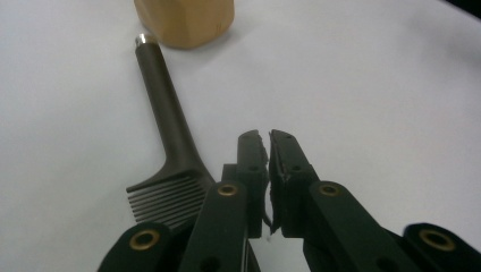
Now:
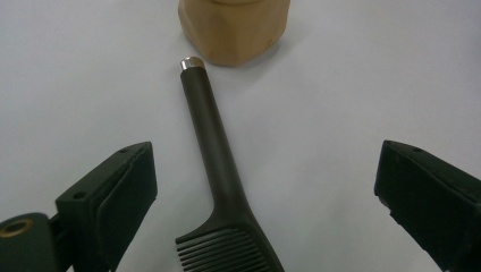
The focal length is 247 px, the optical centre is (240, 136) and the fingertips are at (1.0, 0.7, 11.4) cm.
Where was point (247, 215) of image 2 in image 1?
[197, 164]
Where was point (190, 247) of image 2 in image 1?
[141, 195]
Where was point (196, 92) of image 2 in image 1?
[150, 62]
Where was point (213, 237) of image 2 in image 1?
[164, 186]
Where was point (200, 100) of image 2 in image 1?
[153, 69]
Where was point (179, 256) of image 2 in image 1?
[130, 204]
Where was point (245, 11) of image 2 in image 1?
out of view
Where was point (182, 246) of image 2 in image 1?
[133, 194]
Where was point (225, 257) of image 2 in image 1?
[175, 203]
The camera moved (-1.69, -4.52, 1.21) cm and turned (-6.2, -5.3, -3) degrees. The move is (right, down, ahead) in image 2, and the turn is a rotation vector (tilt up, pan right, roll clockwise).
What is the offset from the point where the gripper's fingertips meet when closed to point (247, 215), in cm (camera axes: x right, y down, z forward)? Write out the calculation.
Match in image 1: (197, 164)
Lens distortion: small
With the camera's turn undone = (197, 164) rotated by (6.2, 5.3, 3) degrees = (220, 135)
Shift in y = 135 − 215 = -80 px
Pixels from centre = 135 − 136 = -1 px
Depth = (focal length × move down − pixels from centre × move ahead) / shift = (247 × (-4.52) − (-1) × 1.21) / (-80) = (-1116.44 − (-1.21)) / (-80) = -1115.23 / (-80) = 13.9 cm
Right of the camera = (x − centre x) × depth / focal length = (247 − 240) × 13.9 / 247 = 0.4 cm
Down from the camera = (y − centre y) × depth / focal length = (215 − 136) × 13.9 / 247 = 4.4 cm
Offset = (right, down, depth) − fingertips = (0.4, 4.4, 13.9) − (1.0, 0.7, 11.4) = (-0.6, 3.7, 2.5) cm
Between the fingers? no
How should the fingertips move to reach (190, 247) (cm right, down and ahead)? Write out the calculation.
Match in image 1: (141, 195)
Lens distortion: small
With the camera's turn undone = (141, 195) rotated by (6.2, 5.3, 3) degrees = (166, 162)
Shift in y = 162 − 247 = -85 px
Pixels from centre = 162 − 136 = 26 px
Depth = (focal length × move down − pixels from centre × move ahead) / shift = (247 × (-4.52) − 26 × 1.21) / (-85) = (-1116.44 − 31.46) / (-85) = -1147.9 / (-85) = 13.5 cm
Right of the camera = (x − centre x) × depth / focal length = (190 − 240) × 13.5 / 247 = -2.7 cm
Down from the camera = (y − centre y) × depth / focal length = (247 − 136) × 13.5 / 247 = 6.1 cm
Offset = (right, down, depth) − fingertips = (-2.7, 6.1, 13.5) − (1.0, 0.7, 11.4) = (-3.7, 5.4, 2.1) cm
Between the fingers? no
